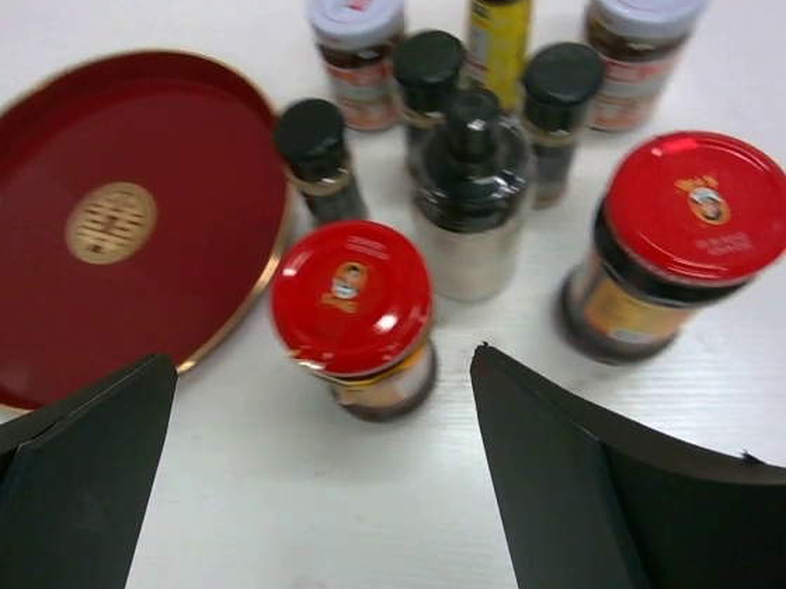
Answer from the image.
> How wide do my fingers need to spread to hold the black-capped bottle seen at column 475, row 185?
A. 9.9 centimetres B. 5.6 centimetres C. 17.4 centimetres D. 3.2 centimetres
B
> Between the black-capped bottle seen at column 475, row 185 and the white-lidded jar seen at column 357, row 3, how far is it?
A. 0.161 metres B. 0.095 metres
A
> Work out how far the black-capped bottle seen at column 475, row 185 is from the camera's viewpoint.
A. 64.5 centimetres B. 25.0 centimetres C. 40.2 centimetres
B
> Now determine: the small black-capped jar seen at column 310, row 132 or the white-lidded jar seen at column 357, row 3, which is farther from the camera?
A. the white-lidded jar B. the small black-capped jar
A
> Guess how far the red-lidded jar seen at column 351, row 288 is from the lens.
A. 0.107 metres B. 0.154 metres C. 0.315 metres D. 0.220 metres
D
